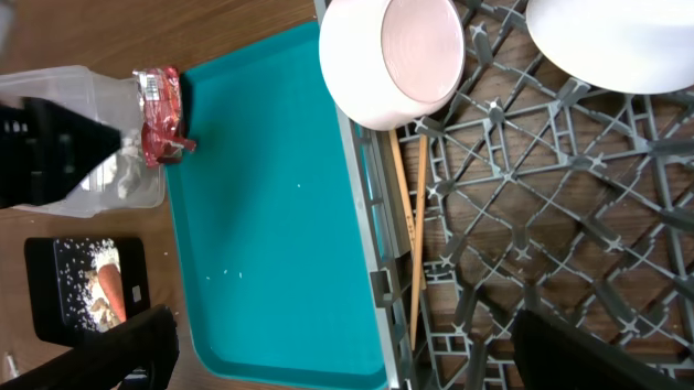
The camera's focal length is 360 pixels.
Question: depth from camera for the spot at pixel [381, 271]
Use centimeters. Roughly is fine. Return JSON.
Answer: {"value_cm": 29}

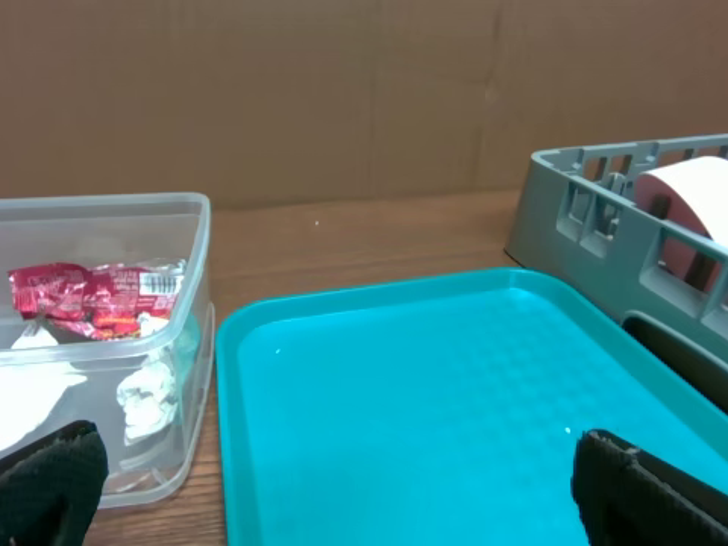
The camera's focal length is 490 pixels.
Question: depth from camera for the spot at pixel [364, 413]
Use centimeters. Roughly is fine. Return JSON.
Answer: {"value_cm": 32}

